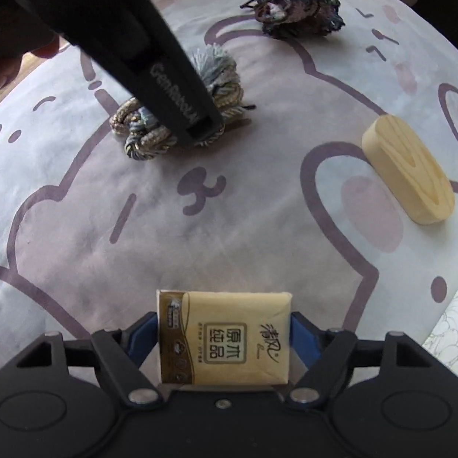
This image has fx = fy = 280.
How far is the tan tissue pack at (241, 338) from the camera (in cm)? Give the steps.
Actual size ≈ 6.0 cm
Edges: (159, 337), (289, 340)
Size in pixels = √((289 - 159)² + (340 - 337)²) = 130 px
Depth = focal length · actual size / size in pixels = 280 · 6.0 / 130 = 12.9 cm
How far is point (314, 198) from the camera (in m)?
0.18
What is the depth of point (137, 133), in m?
0.16
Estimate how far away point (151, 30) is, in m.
0.04
